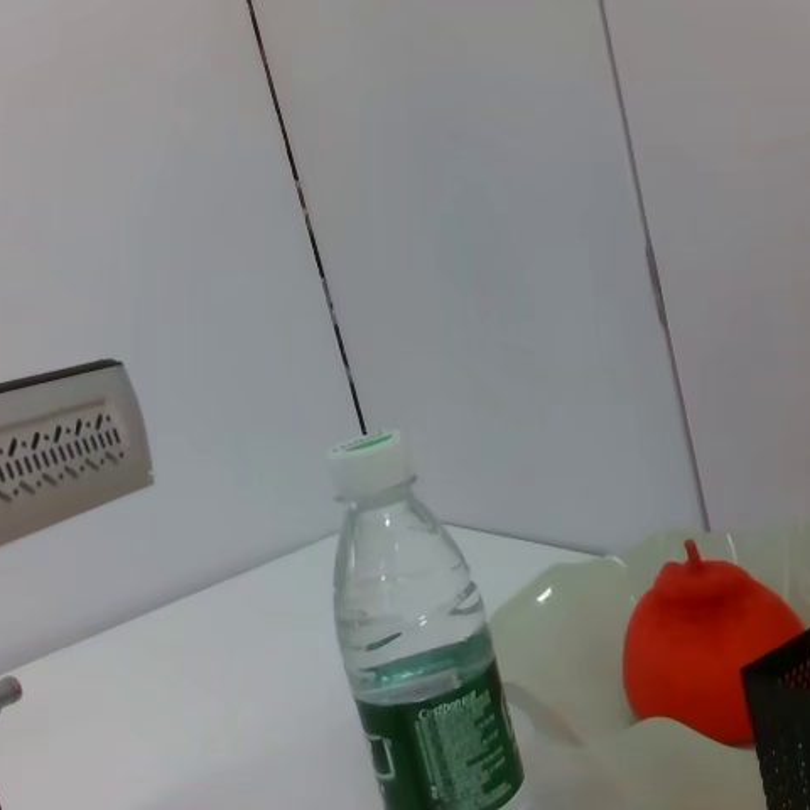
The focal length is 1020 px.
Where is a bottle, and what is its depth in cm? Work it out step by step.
Position in the image: (414, 637)
Edge pixels: (341, 646), (485, 611)
Size in the image = √((485 - 341)² + (646 - 611)²) = 148 px
True size ≈ 5.8 cm
Depth = focal length · true size / size in the image = 1020 · 5.8 / 148 = 40.0 cm
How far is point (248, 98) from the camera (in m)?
0.885
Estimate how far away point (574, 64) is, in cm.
60.2
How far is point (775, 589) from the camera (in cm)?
53.1
